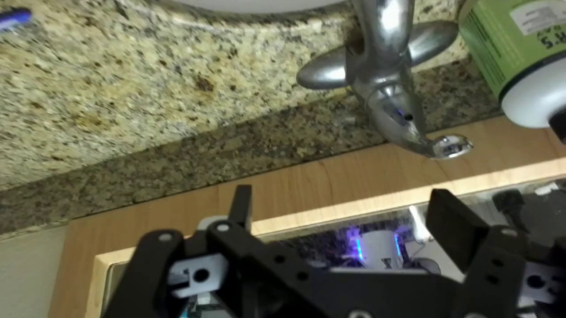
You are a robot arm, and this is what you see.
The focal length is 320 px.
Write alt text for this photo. Black gripper jaws in front of a granite sink counter with a metal faucet and a green container.
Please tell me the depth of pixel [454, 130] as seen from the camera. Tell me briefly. Estimated at 12.3 inches.
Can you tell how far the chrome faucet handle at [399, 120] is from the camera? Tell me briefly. Depth: 10.4 inches.
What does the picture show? It shows a gripper's view of a speckled stone counter with a silvery faucet, part of a sink, a green container and a wood-framed reflective surface.
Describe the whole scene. A metal faucet with two handles stands on a speckled granite counter beside a pale sink, with a green and white container at the right. Below the counter's edge in the picture is a wooden frame around a dark, reflective surface. Black gripper jaws reach in from the bottom.
